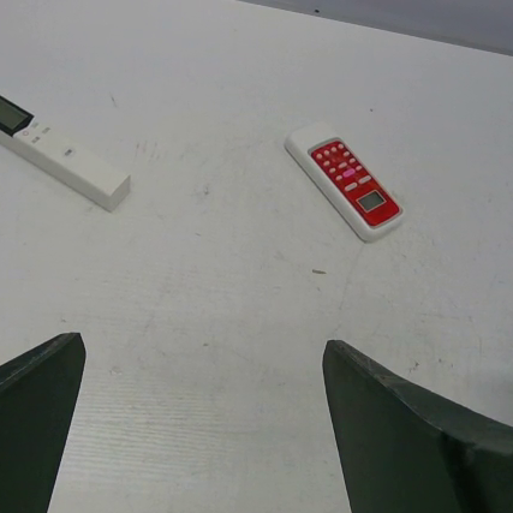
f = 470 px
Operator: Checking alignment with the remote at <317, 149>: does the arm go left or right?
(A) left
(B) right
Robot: (B) right
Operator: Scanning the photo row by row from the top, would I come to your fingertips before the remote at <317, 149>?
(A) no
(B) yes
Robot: (A) no
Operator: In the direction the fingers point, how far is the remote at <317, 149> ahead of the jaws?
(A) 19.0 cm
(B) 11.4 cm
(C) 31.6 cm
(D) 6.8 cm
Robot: (C) 31.6 cm
